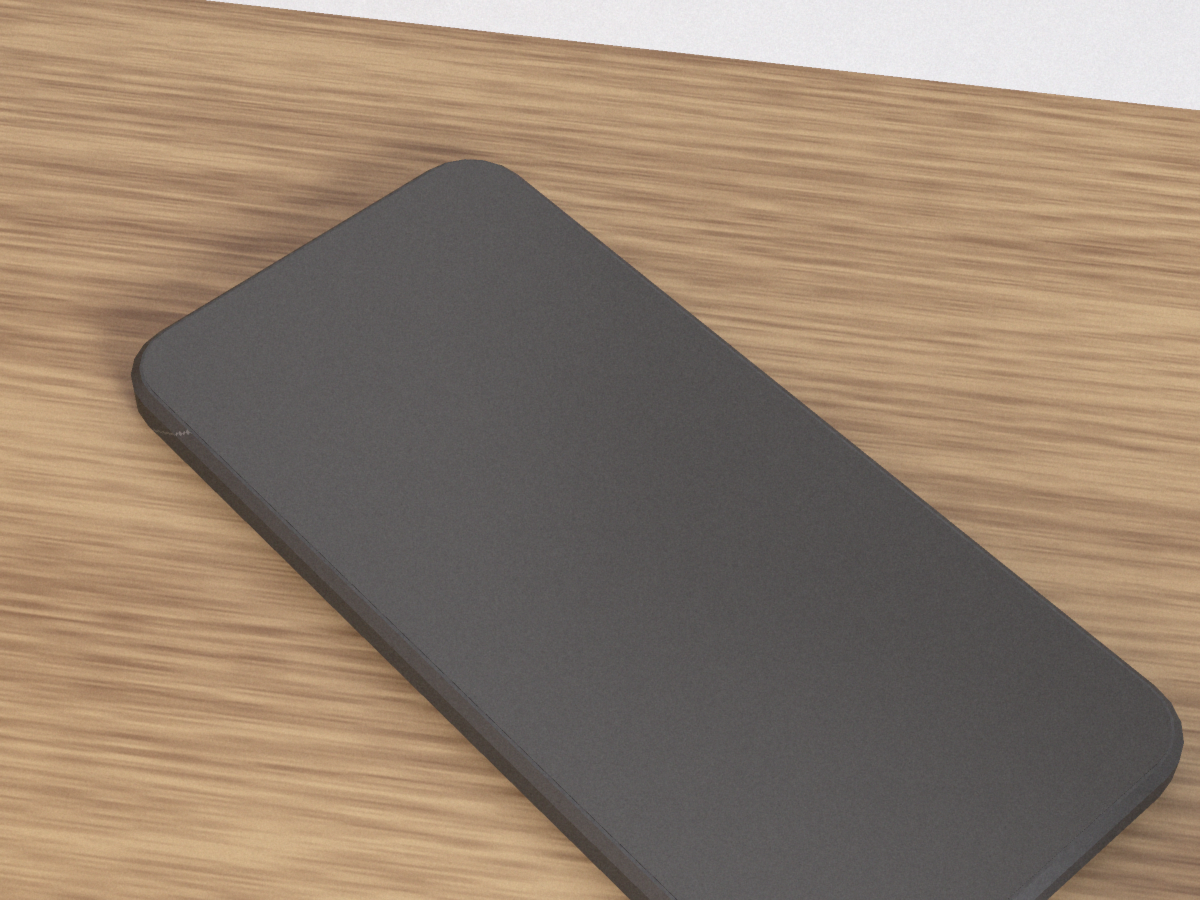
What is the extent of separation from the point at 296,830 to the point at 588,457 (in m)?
0.072

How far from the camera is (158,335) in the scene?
1.195 ft

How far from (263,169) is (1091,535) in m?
0.153

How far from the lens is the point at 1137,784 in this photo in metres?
0.317

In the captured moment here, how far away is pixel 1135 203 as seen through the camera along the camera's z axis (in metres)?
0.399

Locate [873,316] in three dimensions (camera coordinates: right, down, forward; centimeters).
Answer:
(4.5, -2.2, 38.1)

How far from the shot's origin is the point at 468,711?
32.3 centimetres

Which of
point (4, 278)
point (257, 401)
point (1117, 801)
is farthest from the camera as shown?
point (4, 278)

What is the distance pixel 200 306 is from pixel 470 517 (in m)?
0.067

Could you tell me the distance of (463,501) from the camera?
1.131 feet

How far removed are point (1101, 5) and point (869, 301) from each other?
1.580 m

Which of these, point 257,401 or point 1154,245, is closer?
point 257,401

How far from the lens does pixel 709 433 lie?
1.162ft

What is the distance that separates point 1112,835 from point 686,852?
0.193 feet

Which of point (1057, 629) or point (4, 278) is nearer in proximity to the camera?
point (1057, 629)

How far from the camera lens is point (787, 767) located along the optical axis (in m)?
0.317

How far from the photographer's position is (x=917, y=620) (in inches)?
13.12

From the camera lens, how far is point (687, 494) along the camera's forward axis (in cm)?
34.7

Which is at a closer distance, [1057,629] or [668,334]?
[1057,629]

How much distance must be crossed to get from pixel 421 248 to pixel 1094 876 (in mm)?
145

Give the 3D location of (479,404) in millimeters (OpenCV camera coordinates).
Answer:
(-18, -7, 357)

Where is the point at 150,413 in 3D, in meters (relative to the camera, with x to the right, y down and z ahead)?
(-0.069, -0.006, 0.357)

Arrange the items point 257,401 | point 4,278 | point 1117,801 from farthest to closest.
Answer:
1. point 4,278
2. point 257,401
3. point 1117,801
